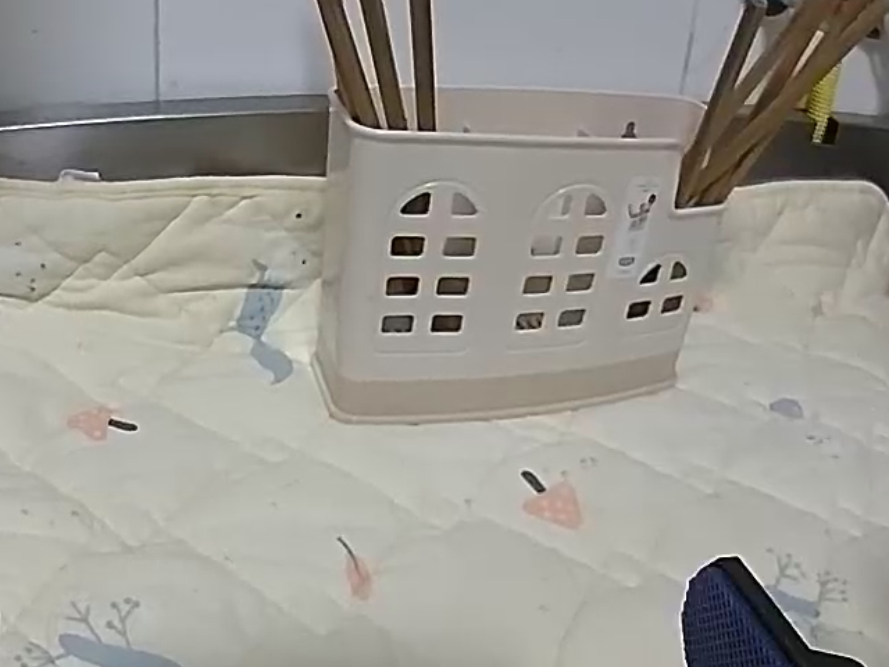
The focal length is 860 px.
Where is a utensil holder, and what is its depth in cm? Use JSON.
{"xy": [511, 263], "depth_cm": 36.6}
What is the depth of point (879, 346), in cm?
48.3
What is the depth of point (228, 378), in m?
0.417
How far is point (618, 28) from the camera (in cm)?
48.4
